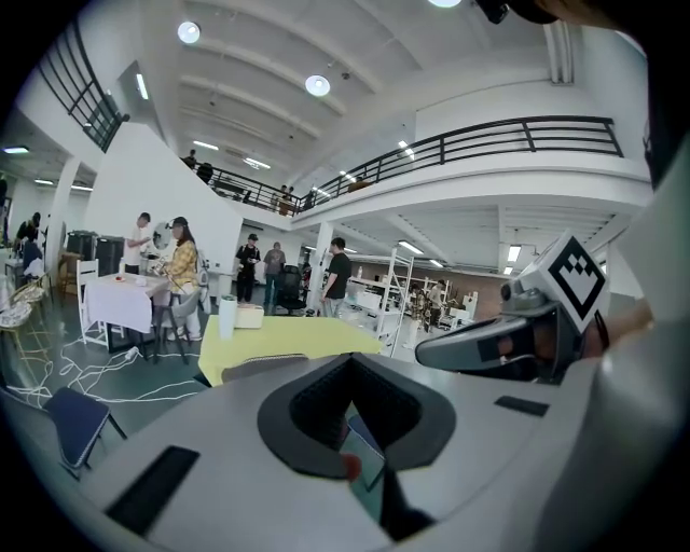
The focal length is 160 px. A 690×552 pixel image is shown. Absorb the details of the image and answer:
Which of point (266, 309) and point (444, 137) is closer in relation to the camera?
point (444, 137)

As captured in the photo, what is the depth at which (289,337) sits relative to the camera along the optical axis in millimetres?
999

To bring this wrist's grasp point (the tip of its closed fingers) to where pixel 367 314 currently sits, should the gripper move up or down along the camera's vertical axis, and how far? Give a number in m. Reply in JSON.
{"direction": "down", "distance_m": 0.674}

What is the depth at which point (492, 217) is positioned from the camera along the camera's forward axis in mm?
2171

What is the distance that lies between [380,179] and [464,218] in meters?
1.810

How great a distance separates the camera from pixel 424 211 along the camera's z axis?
2.825 m

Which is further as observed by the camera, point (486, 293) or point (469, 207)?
point (486, 293)

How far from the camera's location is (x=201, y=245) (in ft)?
9.120

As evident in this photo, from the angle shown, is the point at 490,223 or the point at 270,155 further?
the point at 270,155

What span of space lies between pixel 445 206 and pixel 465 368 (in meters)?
2.438

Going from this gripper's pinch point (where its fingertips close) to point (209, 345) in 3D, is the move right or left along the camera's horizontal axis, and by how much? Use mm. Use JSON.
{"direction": "left", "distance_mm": 703}

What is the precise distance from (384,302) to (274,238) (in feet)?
18.584

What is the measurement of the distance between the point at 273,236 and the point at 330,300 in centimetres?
517.3

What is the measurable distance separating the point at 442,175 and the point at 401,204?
0.718 metres

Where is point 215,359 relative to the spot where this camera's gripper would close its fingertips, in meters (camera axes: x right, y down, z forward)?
(-0.604, 0.343, 0.454)

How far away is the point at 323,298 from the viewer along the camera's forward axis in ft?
7.804

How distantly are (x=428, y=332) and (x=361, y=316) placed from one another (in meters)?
3.509

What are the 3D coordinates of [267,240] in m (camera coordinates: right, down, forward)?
(-3.230, -1.273, 6.201)

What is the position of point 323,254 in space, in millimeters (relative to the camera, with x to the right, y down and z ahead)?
(-556, -413, 3865)

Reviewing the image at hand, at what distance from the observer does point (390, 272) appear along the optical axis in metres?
2.377

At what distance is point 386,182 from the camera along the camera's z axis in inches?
95.29

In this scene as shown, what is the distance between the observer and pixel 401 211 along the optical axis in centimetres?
252.3

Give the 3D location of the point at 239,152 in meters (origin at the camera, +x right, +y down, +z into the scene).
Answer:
(-4.953, -5.535, 5.707)

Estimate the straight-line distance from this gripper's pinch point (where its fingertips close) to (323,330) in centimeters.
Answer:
126.4

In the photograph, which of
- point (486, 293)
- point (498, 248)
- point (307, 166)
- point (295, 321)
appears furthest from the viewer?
point (307, 166)

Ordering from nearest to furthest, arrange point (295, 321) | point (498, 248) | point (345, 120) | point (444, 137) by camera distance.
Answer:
point (295, 321), point (444, 137), point (498, 248), point (345, 120)

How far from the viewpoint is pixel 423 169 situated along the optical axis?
1.941 meters
